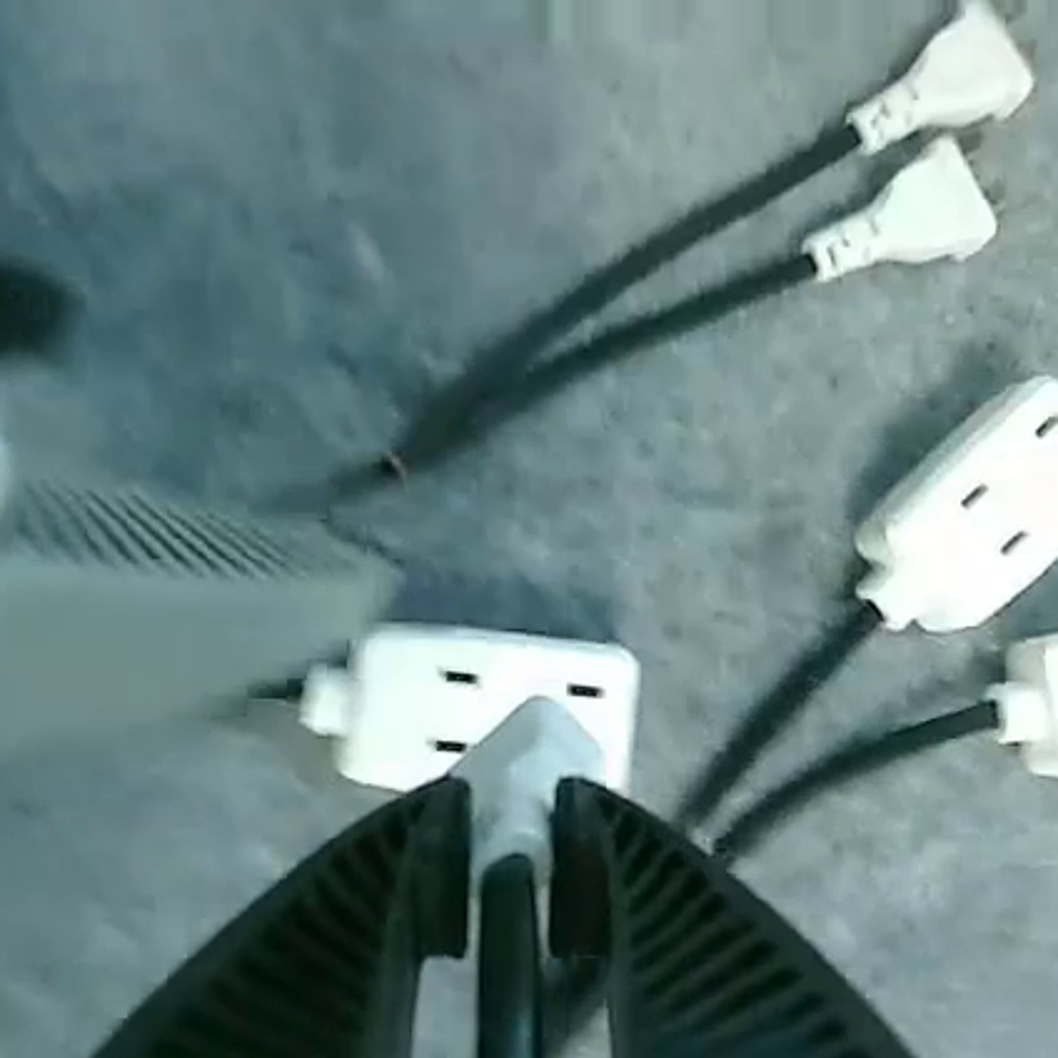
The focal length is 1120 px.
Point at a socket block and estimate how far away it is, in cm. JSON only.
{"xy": [422, 702], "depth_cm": 19.8}
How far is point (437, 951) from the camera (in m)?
0.117
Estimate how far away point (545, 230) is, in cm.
23.4
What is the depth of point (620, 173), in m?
0.240
